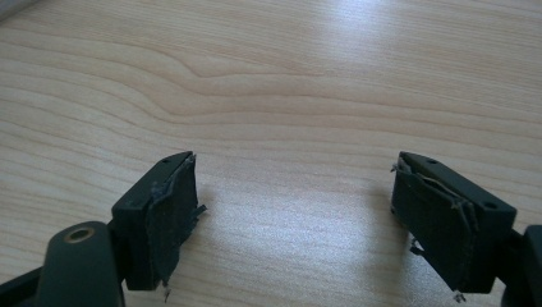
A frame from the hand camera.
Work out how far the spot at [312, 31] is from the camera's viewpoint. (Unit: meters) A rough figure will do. 0.16
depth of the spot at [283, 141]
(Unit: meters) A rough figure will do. 0.13
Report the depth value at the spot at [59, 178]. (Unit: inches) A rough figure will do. 5
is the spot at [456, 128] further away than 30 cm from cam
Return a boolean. False
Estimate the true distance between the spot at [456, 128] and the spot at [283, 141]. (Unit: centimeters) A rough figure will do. 8
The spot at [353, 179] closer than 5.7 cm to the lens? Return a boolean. False
